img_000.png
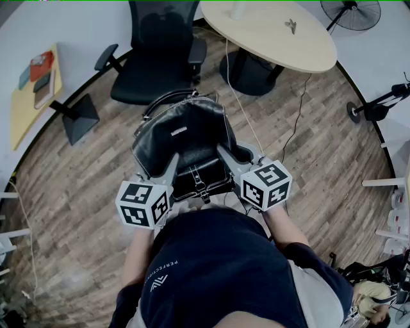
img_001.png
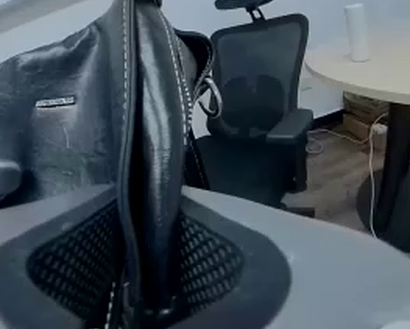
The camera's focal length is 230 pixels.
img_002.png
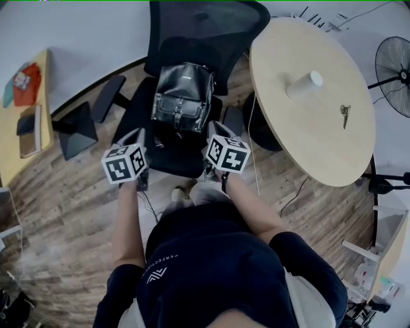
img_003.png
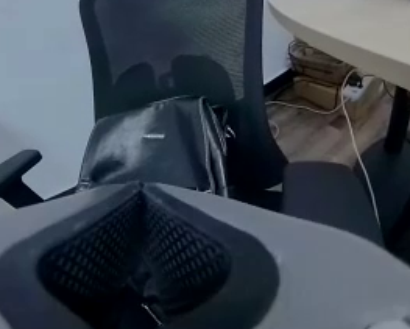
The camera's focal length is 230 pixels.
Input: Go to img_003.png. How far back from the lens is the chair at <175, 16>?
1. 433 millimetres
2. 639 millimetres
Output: 1
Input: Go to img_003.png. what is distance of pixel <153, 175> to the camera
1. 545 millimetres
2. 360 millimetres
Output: 2
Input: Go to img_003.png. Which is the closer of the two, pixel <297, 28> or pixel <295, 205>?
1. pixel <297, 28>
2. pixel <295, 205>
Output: 2
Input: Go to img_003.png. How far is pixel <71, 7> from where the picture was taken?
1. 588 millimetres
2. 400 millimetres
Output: 1
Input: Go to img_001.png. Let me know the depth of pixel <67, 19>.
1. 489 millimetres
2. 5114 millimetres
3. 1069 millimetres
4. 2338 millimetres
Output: 3
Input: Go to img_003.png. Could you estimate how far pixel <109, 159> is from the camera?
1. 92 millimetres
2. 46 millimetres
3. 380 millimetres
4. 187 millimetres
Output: 3
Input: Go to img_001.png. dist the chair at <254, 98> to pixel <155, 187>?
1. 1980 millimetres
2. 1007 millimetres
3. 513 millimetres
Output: 2
